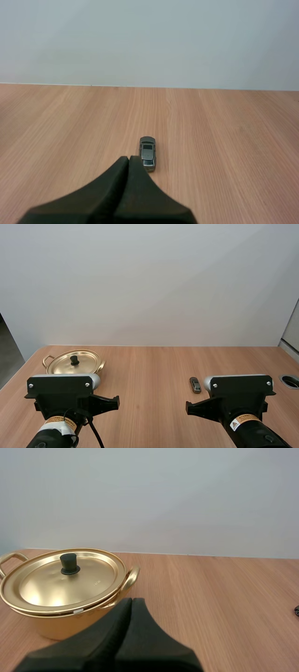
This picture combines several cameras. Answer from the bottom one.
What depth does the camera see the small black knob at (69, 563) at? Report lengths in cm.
25.8 centimetres from the camera.

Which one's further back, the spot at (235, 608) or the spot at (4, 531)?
The spot at (4, 531) is the more distant one.

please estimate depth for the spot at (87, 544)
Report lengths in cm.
It's 49.0 centimetres away.

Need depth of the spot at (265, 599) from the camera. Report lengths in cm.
The spot at (265, 599) sits about 36.0 centimetres away.

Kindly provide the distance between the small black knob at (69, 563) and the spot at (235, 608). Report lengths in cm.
The distance is about 29.3 centimetres.

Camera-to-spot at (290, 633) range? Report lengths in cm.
It's about 29.0 centimetres away.

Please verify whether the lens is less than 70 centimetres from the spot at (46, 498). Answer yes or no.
Yes.

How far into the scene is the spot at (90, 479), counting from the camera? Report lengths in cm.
40.8 centimetres from the camera.

